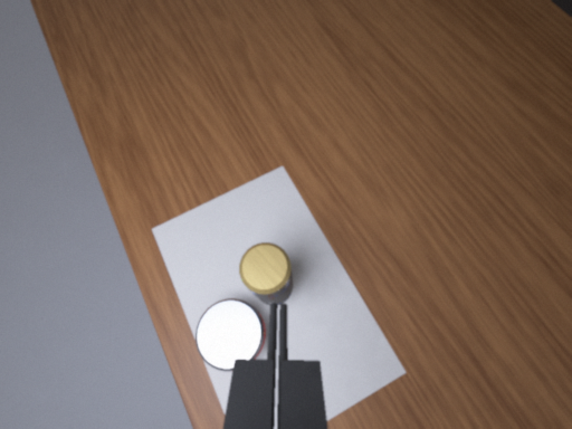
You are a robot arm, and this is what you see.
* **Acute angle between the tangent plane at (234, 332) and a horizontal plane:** 0°
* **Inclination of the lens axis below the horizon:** 69°
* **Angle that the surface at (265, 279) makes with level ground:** 0°
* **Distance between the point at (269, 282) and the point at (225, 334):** 126 mm
